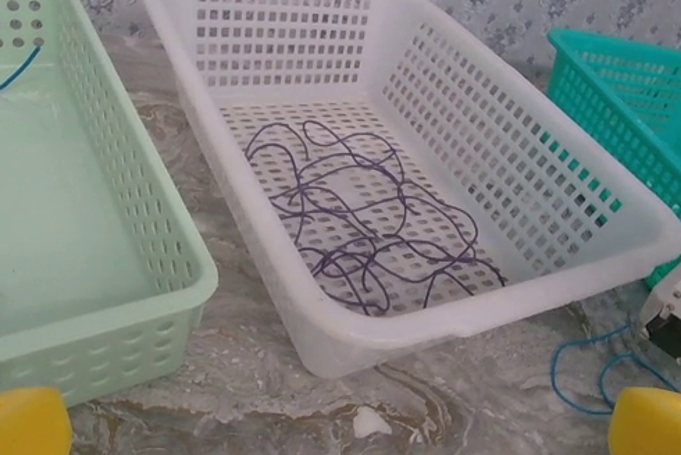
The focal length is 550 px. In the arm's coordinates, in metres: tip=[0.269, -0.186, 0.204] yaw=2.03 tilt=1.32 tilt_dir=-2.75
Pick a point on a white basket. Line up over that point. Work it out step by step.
White basket: pixel (505, 145)
Going straight down, the gripper lands: below the picture
Gap right in the picture ≈ 0.169 m
Gap up in the picture ≈ 0.316 m
Picture right, in the arm's axes = (cos(yaw), sin(yaw)) = (cos(2.03), sin(2.03)) = (-0.443, 0.896)
Picture up, in the arm's axes = (-sin(yaw), cos(yaw)) = (-0.896, -0.443)
Move = gap right * picture right + gap up * picture up = 0.169 * (-0.443, 0.896) + 0.316 * (-0.896, -0.443) = (-0.358, 0.011) m
Target = tip + move = (0.269, -0.186) + (-0.358, 0.011) = (-0.089, -0.175) m
Length of the move = sqrt((-0.358)^2 + 0.011^2) = 0.358 m
Lined up before the move (within 0.02 m)? 0.358 >= 0.02, so no
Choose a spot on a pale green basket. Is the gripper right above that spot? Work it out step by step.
Pale green basket: pixel (145, 199)
Going straight down, the gripper lands: below the picture
Gap right in the picture ≈ -0.074 m
Gap up in the picture ≈ 0.184 m
Picture right, in the arm's axes = (cos(yaw), sin(yaw)) = (cos(2.03), sin(2.03)) = (-0.443, 0.896)
Picture up, in the arm's axes = (-sin(yaw), cos(yaw)) = (-0.896, -0.443)
Move = gap right * picture right + gap up * picture up = -0.074 * (-0.443, 0.896) + 0.184 * (-0.896, -0.443) = (-0.132, -0.148) m
Target = tip + move = (0.269, -0.186) + (-0.132, -0.148) = (0.137, -0.334) m
Length of the move = sqrt((-0.132)^2 + (-0.148)^2) = 0.198 m
Lined up (within 0.02 m)? 0.198 >= 0.02, so no
